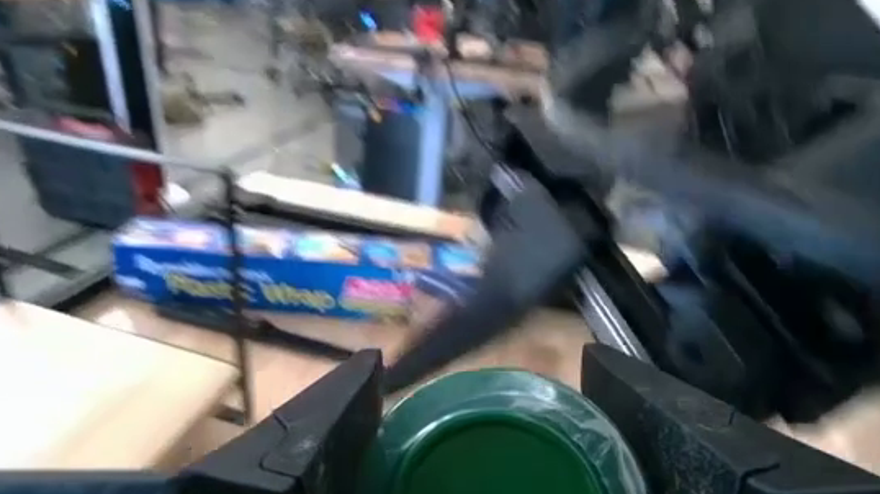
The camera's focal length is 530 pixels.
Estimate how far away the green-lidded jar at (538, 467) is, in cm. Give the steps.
Actual size ~ 3.9 cm
Endpoints: (365, 467), (638, 467)
Size in pixels = 638 - 365 = 273 px
Distance = focal length * actual size / size in pixels = 530 * 3.9 / 273 = 7.6 cm
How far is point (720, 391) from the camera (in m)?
0.142
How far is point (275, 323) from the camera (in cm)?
46.3
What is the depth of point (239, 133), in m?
3.483
